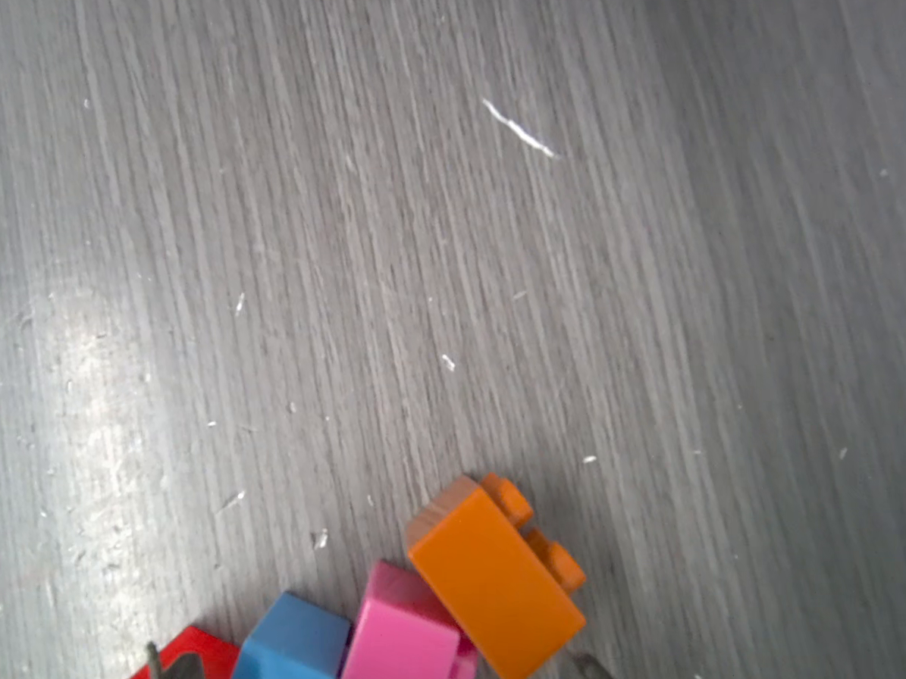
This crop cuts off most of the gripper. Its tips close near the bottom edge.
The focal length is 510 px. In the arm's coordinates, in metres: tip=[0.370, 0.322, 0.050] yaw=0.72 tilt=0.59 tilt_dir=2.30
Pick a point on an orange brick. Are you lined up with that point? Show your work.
Orange brick: at (495, 591)
Going straight down, the gripper lands at: (407, 669)
Gap right in the image ≈ 0.017 m
Gap up in the image ≈ 0.015 m
Image right, in the arm's axes = (cos(yaw), sin(yaw)) = (cos(0.72), sin(0.72)) = (0.752, 0.659)
Image up, in the arm's axes = (-sin(yaw), cos(yaw)) = (-0.659, 0.752)
Move = gap right × image right + gap up × image up = 0.017 × (0.752, 0.659) + 0.015 × (-0.659, 0.752) = (0.003, 0.022) m
New position = tip + move = (0.370, 0.322) + (0.003, 0.022) = (0.373, 0.344) m
Distance to move = √(0.003² + 0.022²) = 0.022 m
Lined up (within 0.02 m)? 0.022 ≥ 0.02, so no
